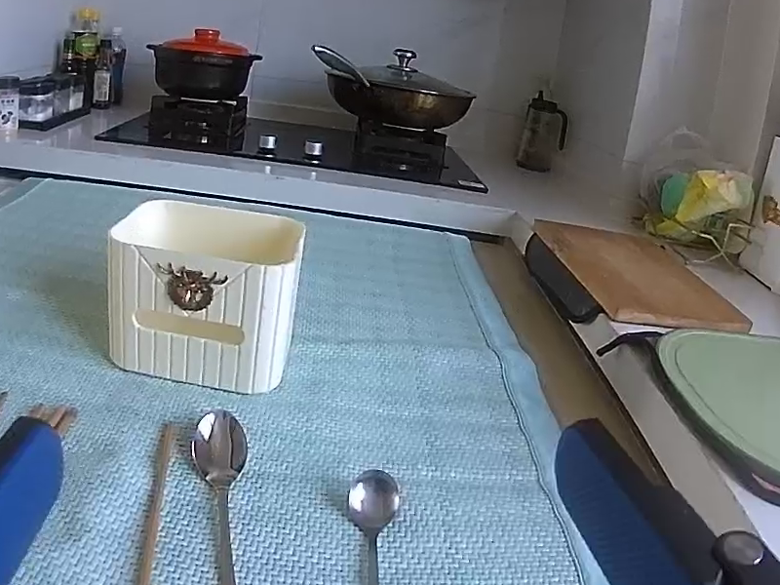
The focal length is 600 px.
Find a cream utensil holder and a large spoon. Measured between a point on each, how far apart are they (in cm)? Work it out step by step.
Cream utensil holder: pixel (205, 283), depth ≈ 47.4 cm
Large spoon: pixel (220, 437), depth ≈ 42.2 cm
Difference across the image ≈ 11.2 cm
Depth difference = 47.4 - 42.2 = 5.2 cm
Total distance = sqrt(difference across the image^2 + depth difference^2) = sqrt(11.2^2 + 5.2^2) = 12.3 cm
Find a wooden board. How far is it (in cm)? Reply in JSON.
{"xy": [638, 278], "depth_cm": 68.0}
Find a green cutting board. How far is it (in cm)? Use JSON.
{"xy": [779, 406], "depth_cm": 41.7}
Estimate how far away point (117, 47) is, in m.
1.425
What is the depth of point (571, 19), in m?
1.319
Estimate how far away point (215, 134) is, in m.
1.210
